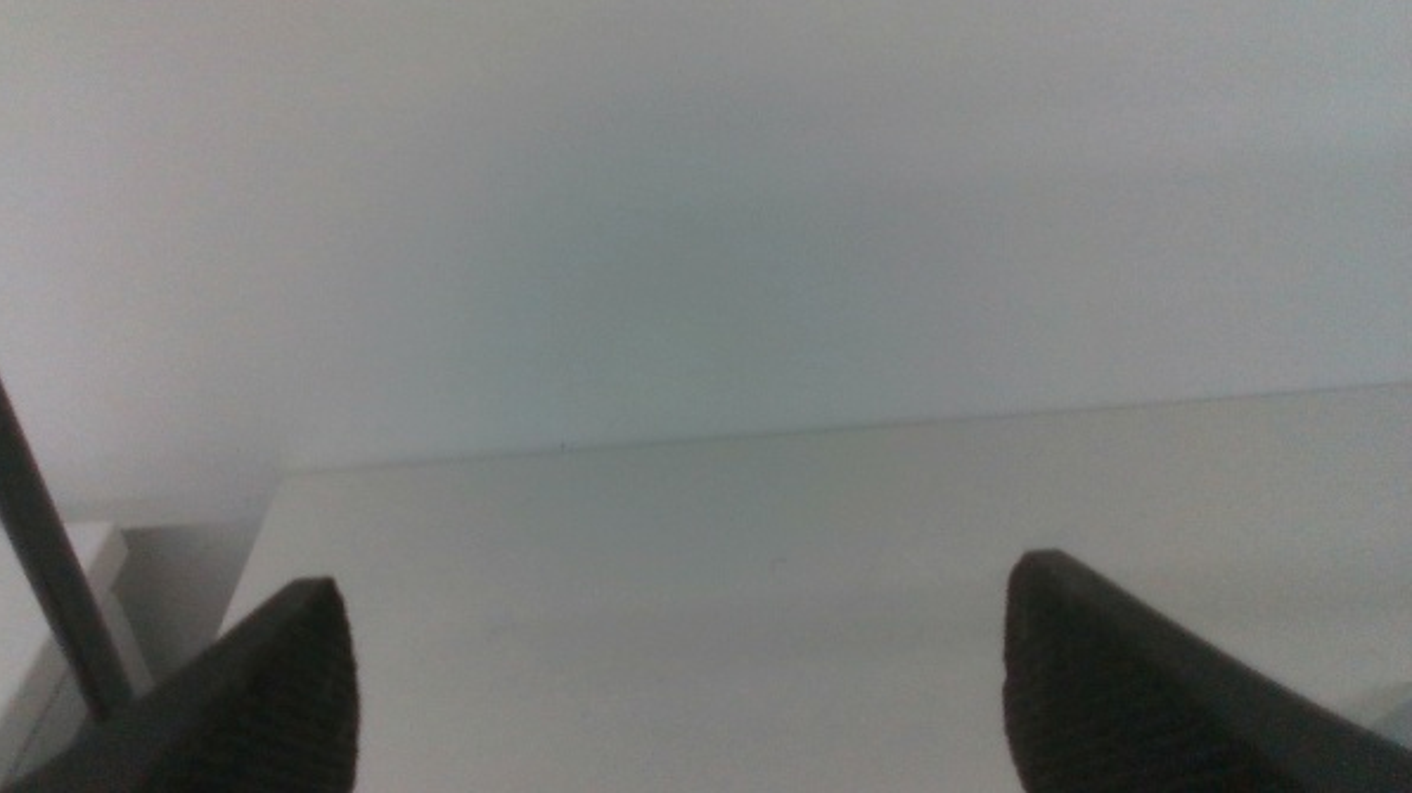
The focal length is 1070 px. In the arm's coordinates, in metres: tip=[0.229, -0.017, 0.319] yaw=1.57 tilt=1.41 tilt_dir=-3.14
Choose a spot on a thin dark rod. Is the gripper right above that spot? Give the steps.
Thin dark rod: pixel (3, 474)
Where the gripper would land: below the picture
Error right in the picture ~ -0.245 m
Error up in the picture ~ 0.237 m
Picture right, in the arm's axes = (cos(yaw), sin(yaw)) = (cos(1.57), sin(1.57)) = (0.001, 1.000)
Picture up, in the arm's axes = (-sin(yaw), cos(yaw)) = (-1.000, 0.001)
Move = error right * picture right + error up * picture up = -0.245 * (0.001, 1.000) + 0.237 * (-1.000, 0.001) = (-0.237, -0.245) m
Target = tip + move = (0.229, -0.017) + (-0.237, -0.245) = (-0.008, -0.262) m
Length of the move = sqrt((-0.237)**2 + (-0.245)**2) = 0.341 m
Lined up (within 0.02 m)? 0.341 >= 0.02, so no
